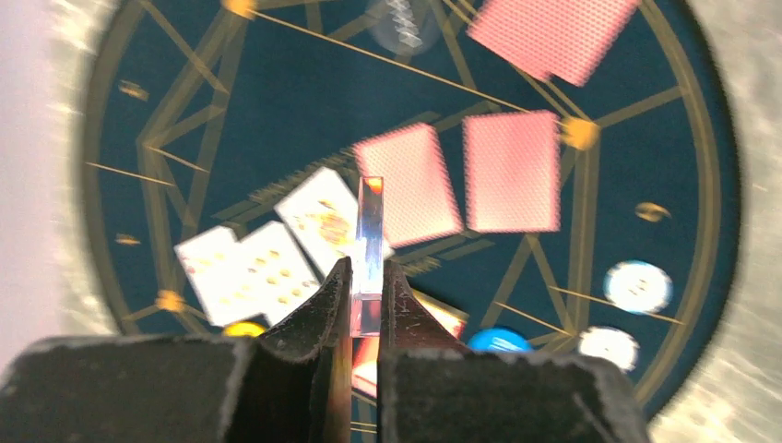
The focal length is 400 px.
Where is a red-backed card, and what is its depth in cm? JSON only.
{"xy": [512, 145], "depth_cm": 30.1}
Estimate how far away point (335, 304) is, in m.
0.10
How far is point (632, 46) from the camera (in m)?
0.27
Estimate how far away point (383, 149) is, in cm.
32.6
